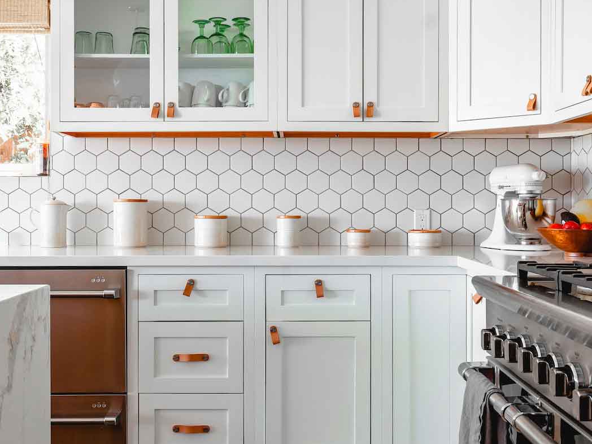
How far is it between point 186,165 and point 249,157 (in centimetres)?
28

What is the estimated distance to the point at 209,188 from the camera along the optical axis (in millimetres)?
3031

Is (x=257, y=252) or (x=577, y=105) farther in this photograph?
(x=257, y=252)

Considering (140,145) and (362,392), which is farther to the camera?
(140,145)

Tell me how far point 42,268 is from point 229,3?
4.11 feet

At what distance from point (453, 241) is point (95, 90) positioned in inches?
64.7

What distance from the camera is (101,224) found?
120 inches

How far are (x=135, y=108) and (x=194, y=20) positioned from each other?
0.43m

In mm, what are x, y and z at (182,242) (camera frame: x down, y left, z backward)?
(87, 500, -3027)

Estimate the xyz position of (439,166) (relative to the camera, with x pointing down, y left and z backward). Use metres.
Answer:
(-0.24, -0.63, -3.02)

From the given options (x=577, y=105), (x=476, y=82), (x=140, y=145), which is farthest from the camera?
(x=140, y=145)

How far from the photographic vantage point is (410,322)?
2456mm

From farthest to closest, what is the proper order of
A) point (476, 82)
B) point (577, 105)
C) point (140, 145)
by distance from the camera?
point (140, 145) → point (476, 82) → point (577, 105)

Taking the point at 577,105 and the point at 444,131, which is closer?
the point at 577,105

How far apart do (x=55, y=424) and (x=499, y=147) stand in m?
2.10

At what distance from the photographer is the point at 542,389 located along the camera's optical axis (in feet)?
4.42

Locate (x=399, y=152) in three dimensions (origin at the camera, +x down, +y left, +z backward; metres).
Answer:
(-0.31, -0.46, -3.02)

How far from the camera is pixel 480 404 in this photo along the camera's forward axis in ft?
5.28

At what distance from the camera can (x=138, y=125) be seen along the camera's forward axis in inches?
106

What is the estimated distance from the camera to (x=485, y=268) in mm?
2121

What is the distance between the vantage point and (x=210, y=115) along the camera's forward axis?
8.82 feet

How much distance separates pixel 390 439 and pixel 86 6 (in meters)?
2.02

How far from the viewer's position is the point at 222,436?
245cm
